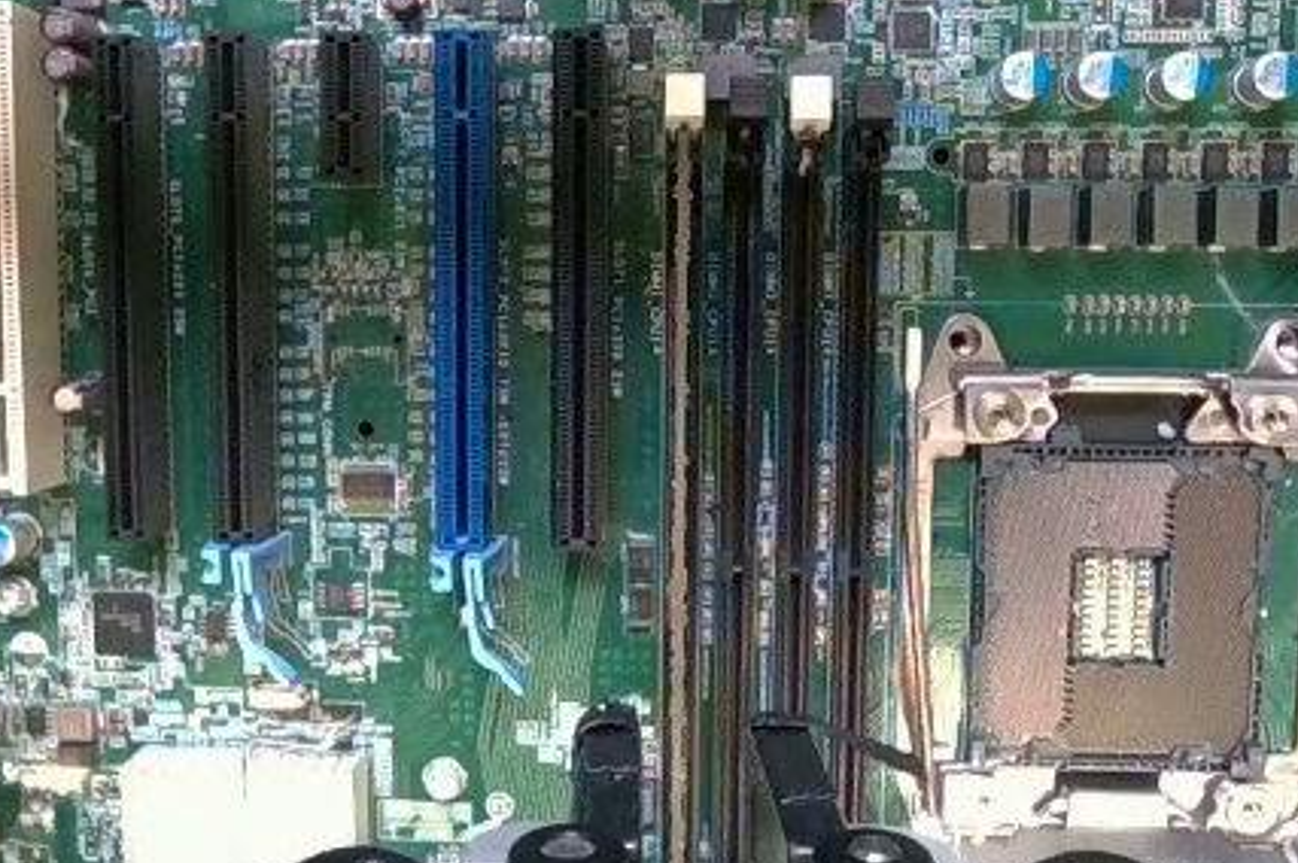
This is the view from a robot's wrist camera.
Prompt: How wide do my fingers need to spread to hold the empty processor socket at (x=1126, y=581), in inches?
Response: 2.0 inches.

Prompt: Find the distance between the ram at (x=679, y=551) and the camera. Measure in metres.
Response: 0.214 metres.

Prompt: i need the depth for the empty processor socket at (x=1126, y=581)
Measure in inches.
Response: 8.3 inches.

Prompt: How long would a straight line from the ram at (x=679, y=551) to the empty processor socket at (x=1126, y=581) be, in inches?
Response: 3.1 inches.

